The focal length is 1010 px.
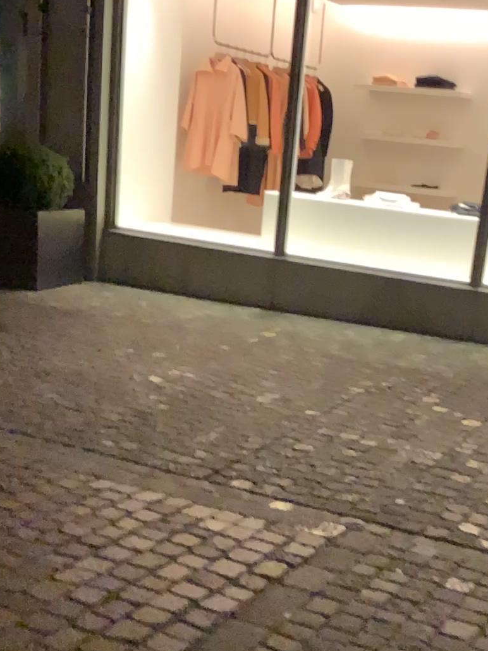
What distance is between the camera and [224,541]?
11.1 ft

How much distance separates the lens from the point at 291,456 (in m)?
4.35

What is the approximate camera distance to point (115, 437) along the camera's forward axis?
175 inches

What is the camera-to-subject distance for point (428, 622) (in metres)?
2.90

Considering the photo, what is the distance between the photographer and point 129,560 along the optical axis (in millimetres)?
3184

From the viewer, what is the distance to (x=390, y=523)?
367 centimetres
